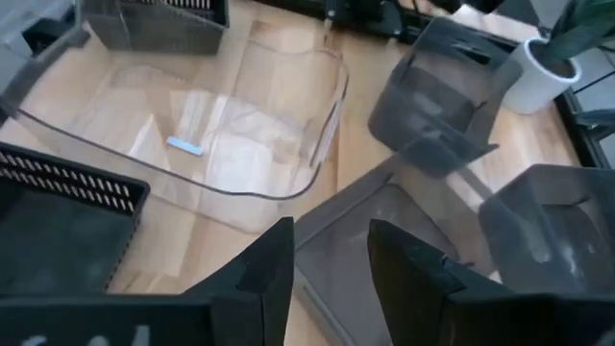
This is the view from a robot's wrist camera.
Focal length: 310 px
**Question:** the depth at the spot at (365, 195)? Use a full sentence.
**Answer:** The estimated depth of the spot at (365, 195) from the camera is 35.9 centimetres.

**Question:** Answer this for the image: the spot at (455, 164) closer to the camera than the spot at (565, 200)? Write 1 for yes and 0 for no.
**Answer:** 1

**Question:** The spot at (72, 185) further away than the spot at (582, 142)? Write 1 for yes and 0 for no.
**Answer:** 0

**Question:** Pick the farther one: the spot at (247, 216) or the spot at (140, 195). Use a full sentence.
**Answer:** Of the spot at (247, 216) and the spot at (140, 195), the one sitting further away is the spot at (247, 216).

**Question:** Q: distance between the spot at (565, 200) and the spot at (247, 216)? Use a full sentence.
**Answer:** The spot at (247, 216) lies at a distance from the spot at (565, 200) of about 42.2 centimetres.

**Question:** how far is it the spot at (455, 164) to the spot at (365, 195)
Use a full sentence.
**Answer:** The spot at (365, 195) lies at a distance from the spot at (455, 164) of about 10.0 centimetres.

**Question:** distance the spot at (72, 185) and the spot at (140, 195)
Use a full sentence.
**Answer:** The spot at (140, 195) lies at a distance from the spot at (72, 185) of about 6.2 centimetres.

